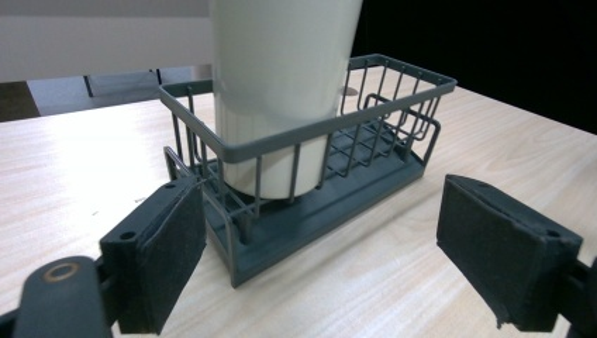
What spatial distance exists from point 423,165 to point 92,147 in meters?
0.345

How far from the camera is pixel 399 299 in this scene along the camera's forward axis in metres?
0.204

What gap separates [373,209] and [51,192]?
276 mm

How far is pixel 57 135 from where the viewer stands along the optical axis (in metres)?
0.326

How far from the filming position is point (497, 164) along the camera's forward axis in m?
0.368

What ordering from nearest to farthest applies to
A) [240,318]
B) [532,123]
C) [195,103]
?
[240,318] < [195,103] < [532,123]

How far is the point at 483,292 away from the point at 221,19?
0.154m

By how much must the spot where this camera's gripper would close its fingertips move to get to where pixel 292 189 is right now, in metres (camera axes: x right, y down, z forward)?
(-0.014, 0.005, 0.082)

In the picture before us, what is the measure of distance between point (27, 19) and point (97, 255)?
58.83 inches

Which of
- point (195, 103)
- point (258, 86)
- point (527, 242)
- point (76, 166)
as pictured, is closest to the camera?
point (527, 242)

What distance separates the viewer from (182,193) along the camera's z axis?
82mm

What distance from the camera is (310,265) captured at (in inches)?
8.63

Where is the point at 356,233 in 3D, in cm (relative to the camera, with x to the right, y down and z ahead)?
(4.8, 5.2, 25.0)

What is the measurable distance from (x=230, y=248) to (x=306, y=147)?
7.5 centimetres

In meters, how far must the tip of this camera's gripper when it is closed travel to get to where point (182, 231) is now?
0.053

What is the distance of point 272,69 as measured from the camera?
15.2 centimetres

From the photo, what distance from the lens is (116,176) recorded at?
0.278 meters

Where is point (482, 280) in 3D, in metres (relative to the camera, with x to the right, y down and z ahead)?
(0.047, 0.028, 0.077)

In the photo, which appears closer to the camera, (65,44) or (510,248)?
(510,248)

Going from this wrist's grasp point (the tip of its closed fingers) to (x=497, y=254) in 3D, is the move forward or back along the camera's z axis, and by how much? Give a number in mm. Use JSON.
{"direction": "back", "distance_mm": 42}

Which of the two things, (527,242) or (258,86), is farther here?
(258,86)

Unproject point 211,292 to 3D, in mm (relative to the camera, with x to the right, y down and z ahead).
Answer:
(-55, 78, 194)

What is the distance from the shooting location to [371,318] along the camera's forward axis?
190 millimetres

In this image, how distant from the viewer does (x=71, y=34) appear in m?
1.296

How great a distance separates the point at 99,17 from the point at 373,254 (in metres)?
1.606

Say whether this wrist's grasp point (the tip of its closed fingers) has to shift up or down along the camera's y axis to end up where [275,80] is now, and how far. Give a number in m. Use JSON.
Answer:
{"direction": "up", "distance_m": 0.052}

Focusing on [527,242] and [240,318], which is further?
[240,318]
